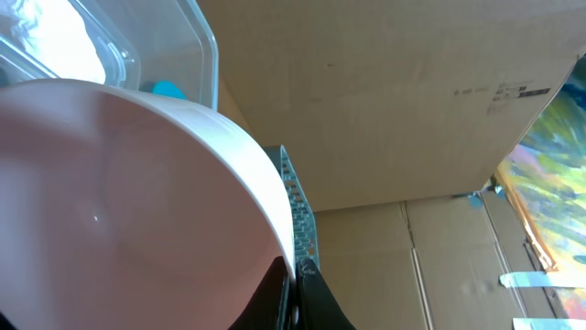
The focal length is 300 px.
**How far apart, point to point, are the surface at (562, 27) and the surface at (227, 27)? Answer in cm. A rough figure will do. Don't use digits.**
sixty-six centimetres

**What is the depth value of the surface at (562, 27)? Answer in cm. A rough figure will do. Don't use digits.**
fifty-eight centimetres

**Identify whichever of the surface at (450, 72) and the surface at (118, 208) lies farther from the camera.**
the surface at (450, 72)

